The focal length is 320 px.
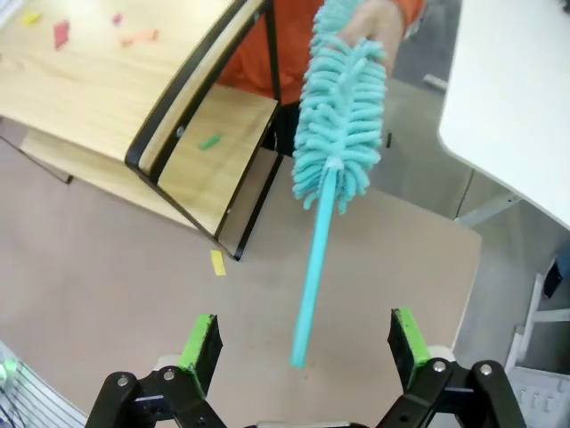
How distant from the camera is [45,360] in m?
0.518

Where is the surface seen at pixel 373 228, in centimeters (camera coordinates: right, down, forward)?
(15.9, 0.9, 51.2)

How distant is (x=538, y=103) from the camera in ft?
1.754

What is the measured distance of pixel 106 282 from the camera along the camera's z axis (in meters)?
0.545

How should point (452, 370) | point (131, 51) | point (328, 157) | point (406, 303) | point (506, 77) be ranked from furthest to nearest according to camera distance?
1. point (506, 77)
2. point (406, 303)
3. point (131, 51)
4. point (328, 157)
5. point (452, 370)

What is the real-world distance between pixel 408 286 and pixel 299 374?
0.218m

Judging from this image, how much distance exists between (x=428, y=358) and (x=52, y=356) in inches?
27.69

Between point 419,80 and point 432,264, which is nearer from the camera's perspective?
point 432,264

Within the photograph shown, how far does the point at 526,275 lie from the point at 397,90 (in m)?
1.125

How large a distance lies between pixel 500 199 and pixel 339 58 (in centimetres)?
70.9

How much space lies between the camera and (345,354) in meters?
0.467

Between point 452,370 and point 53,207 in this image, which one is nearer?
point 452,370

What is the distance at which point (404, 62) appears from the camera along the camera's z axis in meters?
1.511

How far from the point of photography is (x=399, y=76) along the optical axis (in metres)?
1.497

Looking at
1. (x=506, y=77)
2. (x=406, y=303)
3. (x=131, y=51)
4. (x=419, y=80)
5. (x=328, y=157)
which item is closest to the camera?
(x=328, y=157)

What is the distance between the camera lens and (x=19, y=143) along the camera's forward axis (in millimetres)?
682

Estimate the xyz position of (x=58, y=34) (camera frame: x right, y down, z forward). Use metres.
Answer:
(-0.263, -0.229, 0.281)

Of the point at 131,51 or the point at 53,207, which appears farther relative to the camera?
the point at 53,207

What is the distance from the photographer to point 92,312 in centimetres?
53.3

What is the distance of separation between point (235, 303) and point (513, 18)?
3.409ft

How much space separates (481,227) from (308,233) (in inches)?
46.86

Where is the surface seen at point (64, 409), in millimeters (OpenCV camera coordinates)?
(-516, 455, 579)

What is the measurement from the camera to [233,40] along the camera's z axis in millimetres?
244
